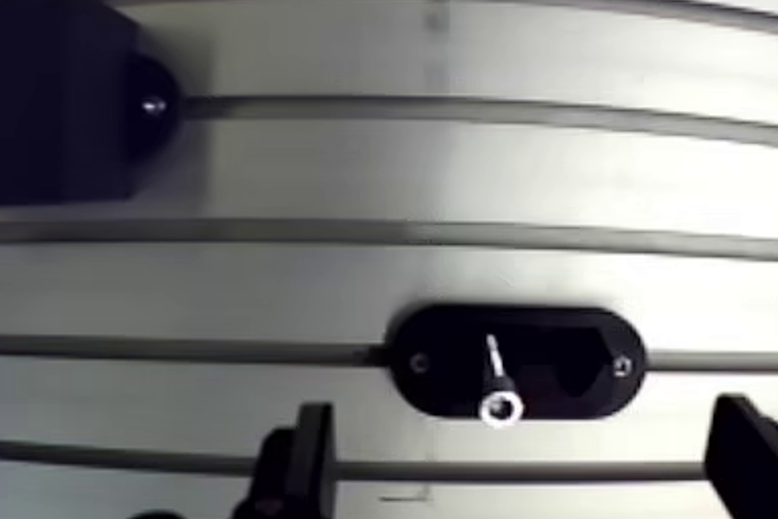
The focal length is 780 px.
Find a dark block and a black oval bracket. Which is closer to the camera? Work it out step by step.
Dark block: at (9, 57), depth ~ 22.6 cm
Black oval bracket: at (566, 355), depth ~ 29.6 cm
Depths: 22.6 < 29.6
Closer: dark block
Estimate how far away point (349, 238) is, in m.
0.313
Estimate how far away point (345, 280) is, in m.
0.310
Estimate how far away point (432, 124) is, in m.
0.298
